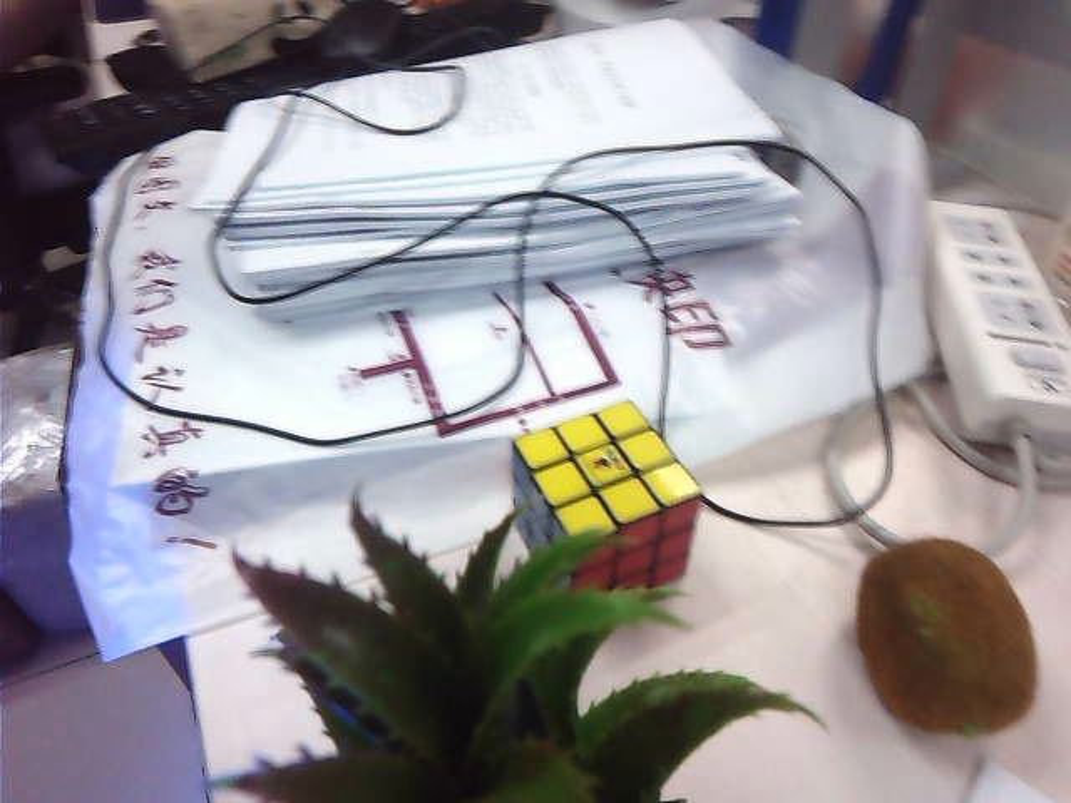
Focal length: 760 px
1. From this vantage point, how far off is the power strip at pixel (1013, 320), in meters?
It's 0.391m away.
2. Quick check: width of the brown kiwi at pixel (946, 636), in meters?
I'd estimate 0.058m.
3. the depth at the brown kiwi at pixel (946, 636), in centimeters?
Depth: 26.2cm.
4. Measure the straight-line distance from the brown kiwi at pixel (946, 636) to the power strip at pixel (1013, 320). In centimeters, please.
About 20.4cm apart.
